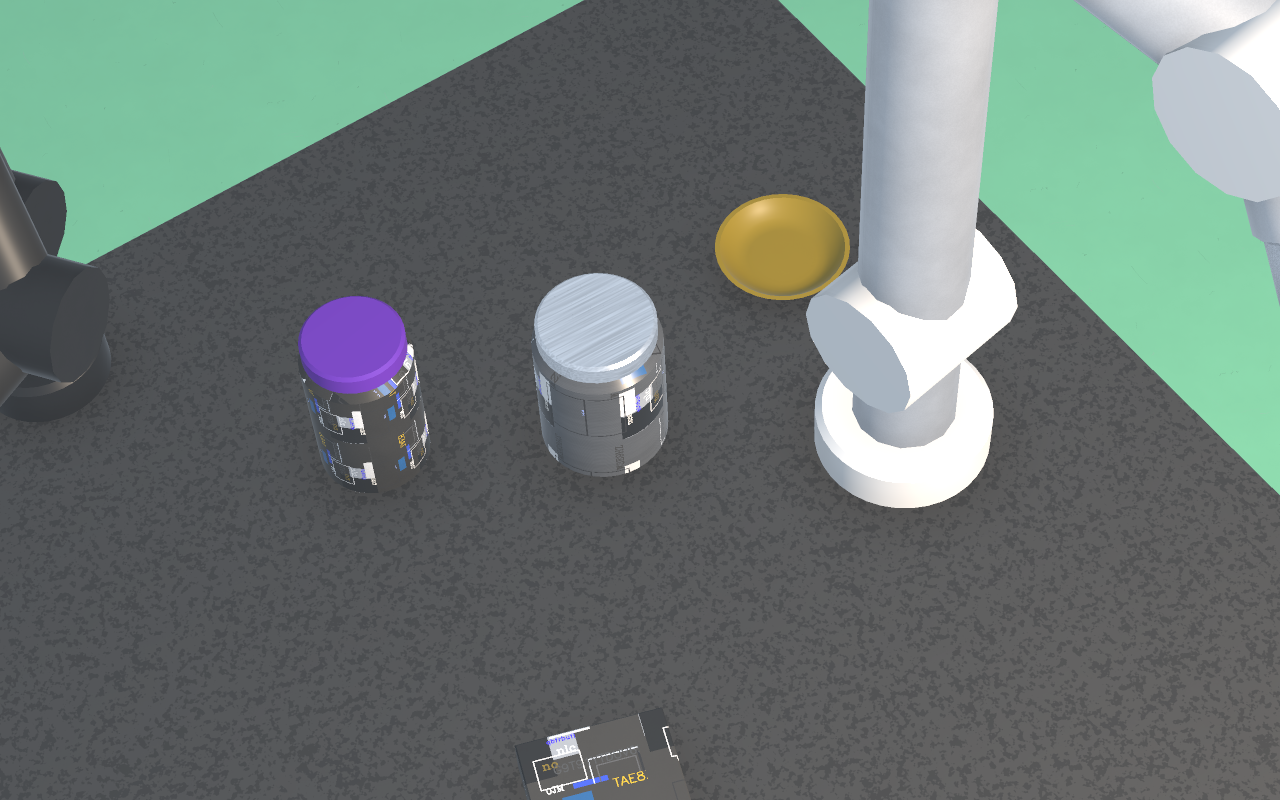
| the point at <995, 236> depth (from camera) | 1.67m |
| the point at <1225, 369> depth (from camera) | 2.39m |
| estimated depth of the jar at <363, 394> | 1.49m |
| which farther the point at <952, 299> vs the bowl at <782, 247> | the bowl at <782, 247> |
